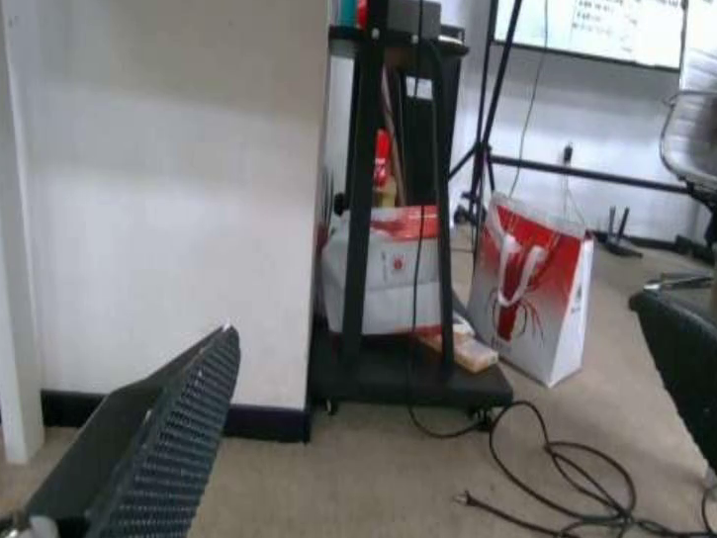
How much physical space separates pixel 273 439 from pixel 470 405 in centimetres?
38.3

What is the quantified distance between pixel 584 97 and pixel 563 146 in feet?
0.796

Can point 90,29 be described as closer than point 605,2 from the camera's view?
Yes

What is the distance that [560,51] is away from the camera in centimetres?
244.8

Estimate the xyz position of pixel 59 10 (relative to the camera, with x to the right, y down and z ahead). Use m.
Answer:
(-0.423, -0.276, 0.716)

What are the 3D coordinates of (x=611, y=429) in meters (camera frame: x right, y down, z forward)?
(0.566, 0.270, 1.028)

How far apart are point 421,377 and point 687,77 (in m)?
1.466

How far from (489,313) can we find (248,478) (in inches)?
28.94

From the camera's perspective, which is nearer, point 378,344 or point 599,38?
point 378,344

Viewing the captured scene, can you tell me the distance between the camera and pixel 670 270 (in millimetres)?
2509

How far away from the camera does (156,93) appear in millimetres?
743

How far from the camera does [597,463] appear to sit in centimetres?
91.1

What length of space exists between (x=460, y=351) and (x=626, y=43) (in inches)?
83.82

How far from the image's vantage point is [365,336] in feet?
3.512

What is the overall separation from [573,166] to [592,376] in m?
1.856

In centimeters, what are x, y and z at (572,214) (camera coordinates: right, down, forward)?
(132.2, -25.2, 289.2)

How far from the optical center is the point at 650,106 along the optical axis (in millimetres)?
2781

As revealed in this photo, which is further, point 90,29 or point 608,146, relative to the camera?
point 608,146

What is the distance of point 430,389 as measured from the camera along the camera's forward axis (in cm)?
93.5

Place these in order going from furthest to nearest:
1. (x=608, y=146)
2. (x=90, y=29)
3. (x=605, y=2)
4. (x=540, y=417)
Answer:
(x=608, y=146), (x=605, y=2), (x=540, y=417), (x=90, y=29)

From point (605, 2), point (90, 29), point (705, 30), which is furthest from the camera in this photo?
point (605, 2)

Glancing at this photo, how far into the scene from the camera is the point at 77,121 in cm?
74.7

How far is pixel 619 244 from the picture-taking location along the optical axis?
9.087 ft
